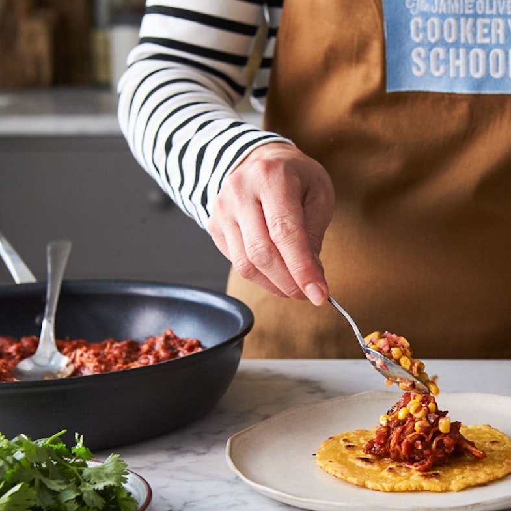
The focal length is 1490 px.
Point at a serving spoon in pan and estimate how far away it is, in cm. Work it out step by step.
Location: (46, 342)
Edges: (41, 377), (61, 241)
Span in the image = sqrt((61 - 41)**2 + (377 - 241)**2) = 137 px
True span ~ 11.6 cm
Depth = focal length * true span / span in the image = 1490 * 11.6 / 137 = 126.2 cm
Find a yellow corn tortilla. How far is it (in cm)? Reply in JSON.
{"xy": [412, 480], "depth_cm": 104.2}
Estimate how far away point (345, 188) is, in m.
1.412
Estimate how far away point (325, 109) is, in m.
1.404
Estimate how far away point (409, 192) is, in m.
1.408
